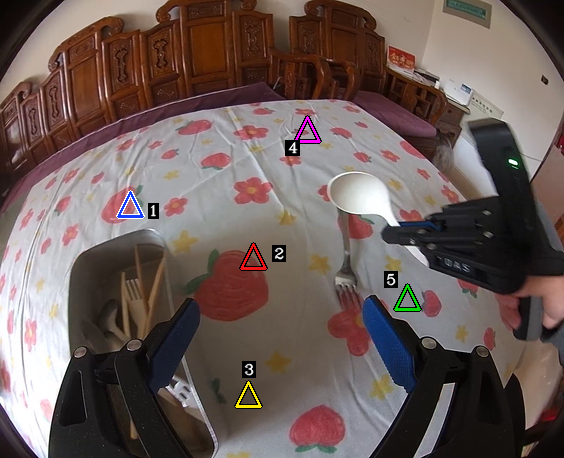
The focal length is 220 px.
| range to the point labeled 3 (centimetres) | 15.1 |
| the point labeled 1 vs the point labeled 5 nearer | point labeled 5 |
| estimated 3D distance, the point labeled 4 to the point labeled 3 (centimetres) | 46.1 |
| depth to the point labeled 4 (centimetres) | 41.7 |
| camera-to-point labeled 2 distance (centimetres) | 23.3 |
